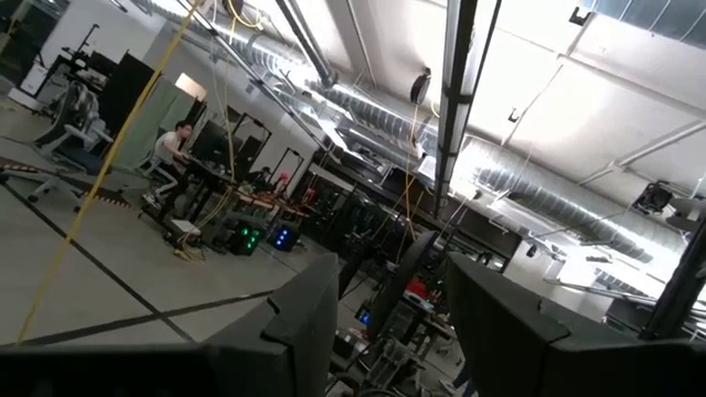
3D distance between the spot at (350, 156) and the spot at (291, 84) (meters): 1.41
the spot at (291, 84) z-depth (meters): 5.45
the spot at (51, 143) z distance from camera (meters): 3.27
